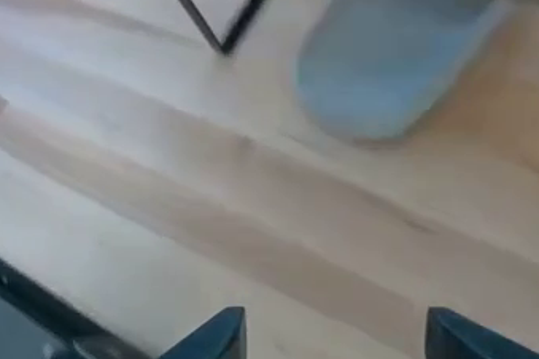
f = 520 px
Lining the jaws up with the light grey slide at column 409, row 21 requires a translation of 49 millimetres to the right and 68 millimetres up.
The camera is separated from the light grey slide at column 409, row 21 by 276 millimetres.
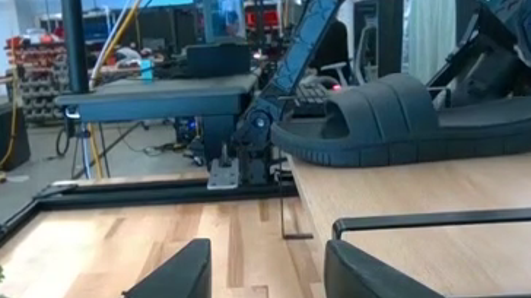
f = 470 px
The camera is separated from the grey slide at column 382, row 129 by 421 millimetres.
